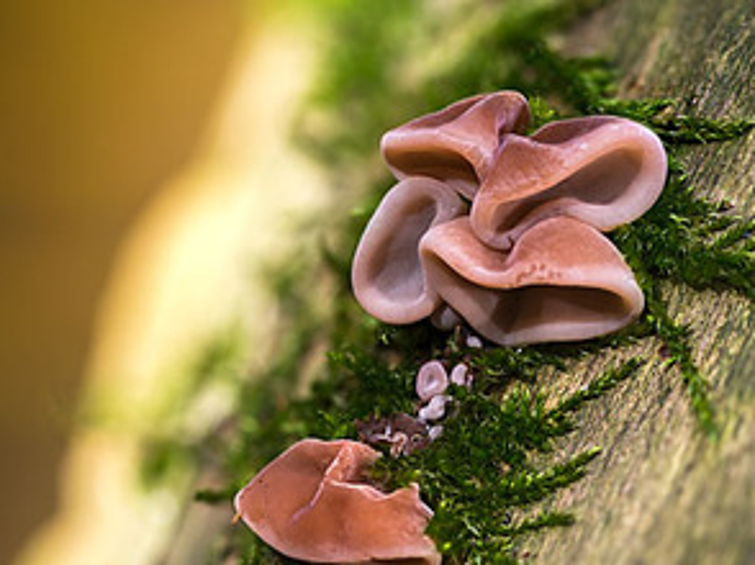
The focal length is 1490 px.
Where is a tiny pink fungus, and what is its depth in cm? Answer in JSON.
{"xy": [340, 514], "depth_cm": 24.0}
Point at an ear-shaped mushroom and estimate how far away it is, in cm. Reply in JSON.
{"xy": [532, 281], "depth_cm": 23.6}
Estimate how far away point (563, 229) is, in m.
0.240
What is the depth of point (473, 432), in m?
0.252
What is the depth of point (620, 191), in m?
0.247
